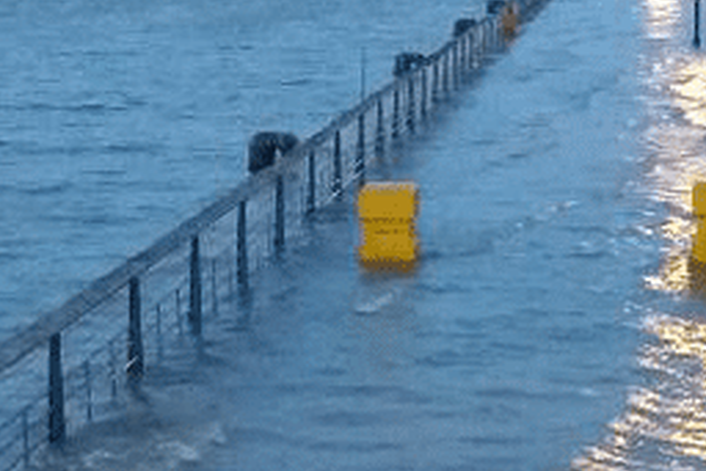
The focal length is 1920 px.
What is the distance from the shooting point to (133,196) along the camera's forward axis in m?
27.2

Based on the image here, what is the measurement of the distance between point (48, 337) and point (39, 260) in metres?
12.2

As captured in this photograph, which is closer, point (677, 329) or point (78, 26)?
point (677, 329)

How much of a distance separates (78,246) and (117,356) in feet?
31.9

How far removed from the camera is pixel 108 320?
16275 mm

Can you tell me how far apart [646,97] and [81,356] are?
16.3 meters

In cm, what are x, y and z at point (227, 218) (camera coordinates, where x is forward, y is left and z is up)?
(2000, 130, 17)

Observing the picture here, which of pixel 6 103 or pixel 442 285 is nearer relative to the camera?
pixel 442 285

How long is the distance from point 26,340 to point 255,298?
4.68 m

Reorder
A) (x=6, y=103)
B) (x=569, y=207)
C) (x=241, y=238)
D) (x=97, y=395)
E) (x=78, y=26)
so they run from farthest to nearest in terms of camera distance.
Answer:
1. (x=78, y=26)
2. (x=6, y=103)
3. (x=569, y=207)
4. (x=241, y=238)
5. (x=97, y=395)

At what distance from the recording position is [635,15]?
5475cm

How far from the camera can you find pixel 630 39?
4388 cm

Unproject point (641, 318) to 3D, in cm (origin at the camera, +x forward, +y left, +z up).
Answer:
(1309, -197, -57)

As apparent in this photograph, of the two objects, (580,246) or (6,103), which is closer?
(580,246)

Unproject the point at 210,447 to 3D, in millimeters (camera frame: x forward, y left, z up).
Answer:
(10174, 740, -1109)

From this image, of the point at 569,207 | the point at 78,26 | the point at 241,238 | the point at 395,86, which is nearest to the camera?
the point at 241,238

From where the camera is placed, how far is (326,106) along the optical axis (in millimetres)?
41258

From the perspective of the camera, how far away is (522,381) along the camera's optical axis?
1147cm

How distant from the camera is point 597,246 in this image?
52.5 feet

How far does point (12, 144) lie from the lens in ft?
112

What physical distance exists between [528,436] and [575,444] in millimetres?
300

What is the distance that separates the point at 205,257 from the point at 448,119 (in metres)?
9.44

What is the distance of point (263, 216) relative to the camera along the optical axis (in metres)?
19.7
